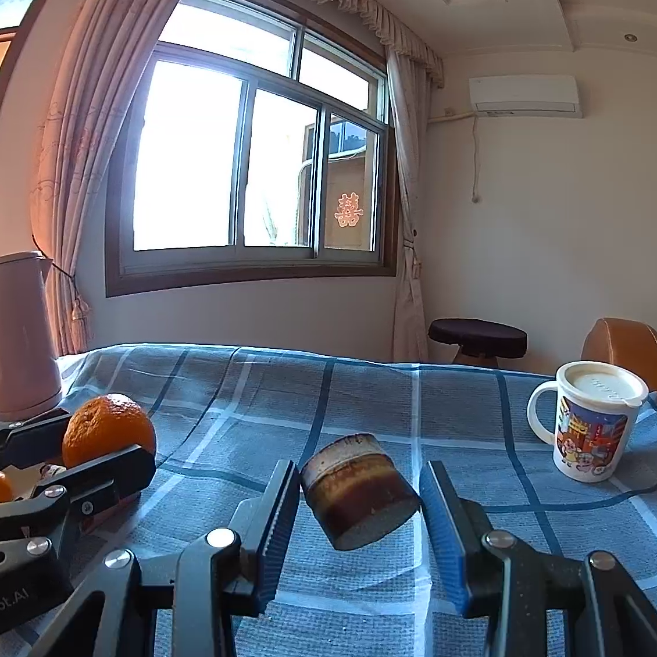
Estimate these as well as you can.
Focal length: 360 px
Prompt: Name the side of the printed mug where the short brown cylinder @ 357,495 isn't, left or right.
Response: right

Prompt: Would it be correct to say the printed mug sits farther from the lens than the orange @ 109,424?
Response: yes

Prompt: To widen the gap between the short brown cylinder @ 357,495 and the orange @ 109,424, which way in the picture should the short brown cylinder @ 357,495 be slid, left or right?
Response: right

Prompt: Would a gripper entering from the left border of the photo reach the orange @ 109,424 sooner than one entering from the right border?
Response: yes

Prompt: Which half of the photo, left or right, would you crop off to keep the printed mug?
Response: left

Prompt: To make 'the short brown cylinder @ 357,495 is ___ the camera than the printed mug' false, which would you put in the blank, closer to or farther from?
Response: farther from

